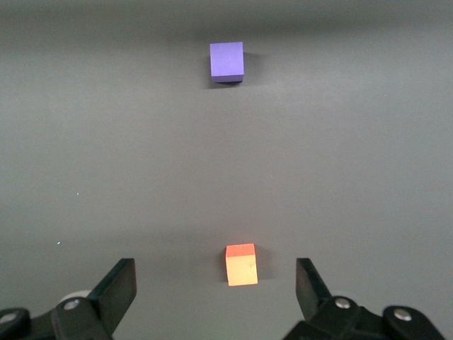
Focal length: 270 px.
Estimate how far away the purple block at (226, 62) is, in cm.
50.6
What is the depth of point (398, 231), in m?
0.60
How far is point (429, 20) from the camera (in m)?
0.55
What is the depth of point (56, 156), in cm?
60.2
